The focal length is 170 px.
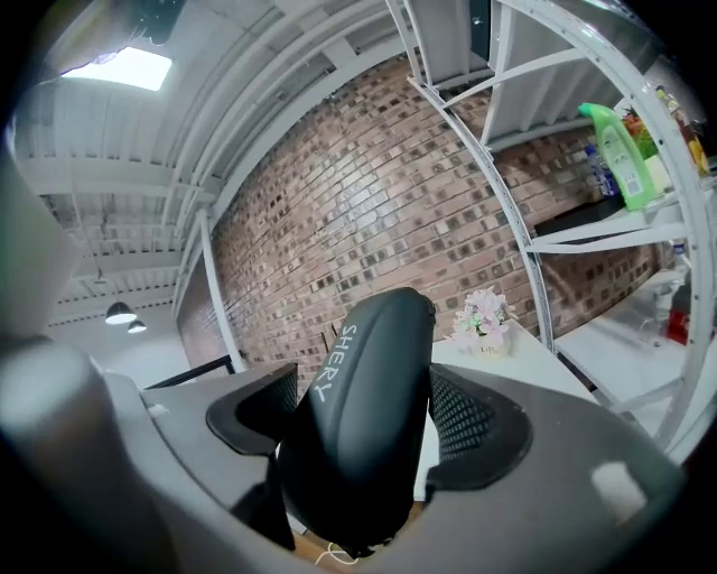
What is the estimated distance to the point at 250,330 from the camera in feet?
4.46

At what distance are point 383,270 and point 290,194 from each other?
0.78 meters

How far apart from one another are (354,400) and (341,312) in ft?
2.74

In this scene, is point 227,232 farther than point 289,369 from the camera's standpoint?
Yes

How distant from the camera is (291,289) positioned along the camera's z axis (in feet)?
3.41

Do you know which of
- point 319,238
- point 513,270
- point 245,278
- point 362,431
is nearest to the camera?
point 362,431

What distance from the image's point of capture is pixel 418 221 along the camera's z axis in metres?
0.67

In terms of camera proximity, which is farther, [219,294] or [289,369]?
[219,294]

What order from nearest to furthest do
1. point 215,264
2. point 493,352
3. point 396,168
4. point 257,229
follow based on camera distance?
point 493,352 → point 396,168 → point 257,229 → point 215,264

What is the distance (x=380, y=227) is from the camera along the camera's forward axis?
747 millimetres

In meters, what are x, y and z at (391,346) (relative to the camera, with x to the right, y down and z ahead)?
(0.016, 0.031, 0.081)

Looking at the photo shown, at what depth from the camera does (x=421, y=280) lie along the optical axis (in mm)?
695

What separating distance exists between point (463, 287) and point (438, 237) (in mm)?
229

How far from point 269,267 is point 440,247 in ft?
3.58

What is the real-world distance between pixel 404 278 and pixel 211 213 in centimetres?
224.6

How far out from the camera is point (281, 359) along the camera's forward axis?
1193 mm

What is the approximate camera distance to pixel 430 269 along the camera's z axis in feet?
2.21

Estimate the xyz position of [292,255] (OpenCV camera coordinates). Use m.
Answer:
(-0.420, -0.187, 1.004)

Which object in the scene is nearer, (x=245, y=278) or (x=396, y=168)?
(x=396, y=168)

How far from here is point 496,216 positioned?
1.738ft

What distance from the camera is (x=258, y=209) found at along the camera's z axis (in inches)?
44.48

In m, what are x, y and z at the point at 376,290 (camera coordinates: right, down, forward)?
(0.079, 0.028, 0.791)

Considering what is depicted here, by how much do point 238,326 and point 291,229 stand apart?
4.032ft
